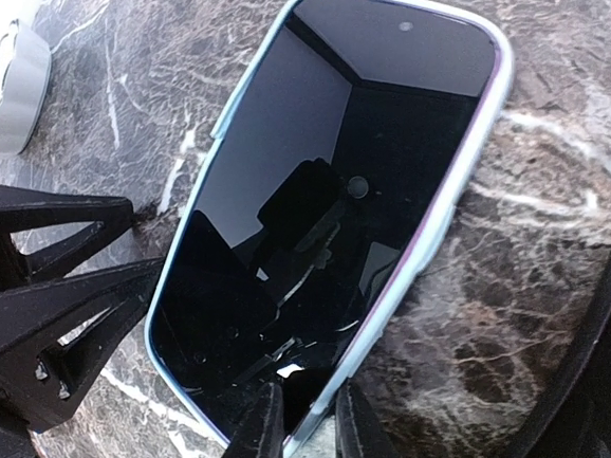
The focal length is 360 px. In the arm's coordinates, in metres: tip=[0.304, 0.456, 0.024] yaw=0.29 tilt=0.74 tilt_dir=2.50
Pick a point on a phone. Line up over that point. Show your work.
Phone: at (352, 129)
Spot straight below the gripper: (309, 398)
Offset right in the picture: about 0.015 m
Offset up in the picture: about 0.074 m
Picture right, in the arm's axes = (cos(yaw), sin(yaw)) = (cos(0.29), sin(0.29)) = (0.958, 0.286)
Picture up, in the arm's axes = (-sin(yaw), cos(yaw)) = (-0.286, 0.958)
Move = offset right * picture right + offset up * picture up = 0.015 * (0.958, 0.286) + 0.074 * (-0.286, 0.958) = (-0.007, 0.075) m
Target = tip + move = (0.304, 0.456) + (-0.007, 0.075) = (0.297, 0.531) m
Distance to move = sqrt((-0.007)^2 + 0.075^2) = 0.075 m
Lined up before the move (within 0.02 m)? 0.075 >= 0.02, so no
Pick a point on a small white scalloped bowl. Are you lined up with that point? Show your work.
Small white scalloped bowl: at (12, 99)
Spot straight below the gripper: (309, 398)
Offset right in the picture: about -0.260 m
Offset up in the picture: about 0.161 m
Picture right, in the arm's axes = (cos(yaw), sin(yaw)) = (cos(0.29), sin(0.29)) = (0.958, 0.286)
Picture up, in the arm's axes = (-sin(yaw), cos(yaw)) = (-0.286, 0.958)
Move = offset right * picture right + offset up * picture up = -0.260 * (0.958, 0.286) + 0.161 * (-0.286, 0.958) = (-0.295, 0.080) m
Target = tip + move = (0.304, 0.456) + (-0.295, 0.080) = (0.009, 0.536) m
Distance to move = sqrt((-0.295)^2 + 0.080^2) = 0.306 m
Lined up (within 0.02 m)? 0.306 >= 0.02, so no
